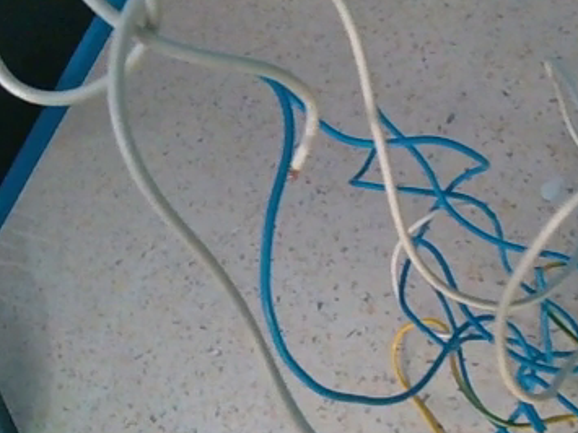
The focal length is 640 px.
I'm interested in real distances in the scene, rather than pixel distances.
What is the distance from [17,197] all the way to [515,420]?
0.526 meters

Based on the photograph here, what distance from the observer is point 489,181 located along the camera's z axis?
10.26 inches

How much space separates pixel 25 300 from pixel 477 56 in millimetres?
386

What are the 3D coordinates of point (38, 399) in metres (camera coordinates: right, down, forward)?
(-0.168, 0.123, 0.438)

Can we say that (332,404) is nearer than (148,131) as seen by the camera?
Yes

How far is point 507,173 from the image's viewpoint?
256 mm

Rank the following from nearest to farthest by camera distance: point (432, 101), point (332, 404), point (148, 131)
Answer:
point (332, 404)
point (432, 101)
point (148, 131)

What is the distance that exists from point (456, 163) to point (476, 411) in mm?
106

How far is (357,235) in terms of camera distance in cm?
29.9

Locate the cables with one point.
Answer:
(518, 342)

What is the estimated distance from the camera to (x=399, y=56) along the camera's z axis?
1.062 ft

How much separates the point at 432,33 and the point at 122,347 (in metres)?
0.255

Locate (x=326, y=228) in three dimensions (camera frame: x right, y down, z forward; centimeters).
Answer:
(1.9, 0.6, 31.4)

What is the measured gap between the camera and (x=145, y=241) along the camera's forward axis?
0.420 meters

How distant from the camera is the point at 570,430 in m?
0.203

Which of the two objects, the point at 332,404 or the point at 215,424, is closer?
the point at 332,404

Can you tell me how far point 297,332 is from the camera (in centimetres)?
30.3

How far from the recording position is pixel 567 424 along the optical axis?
20.5cm
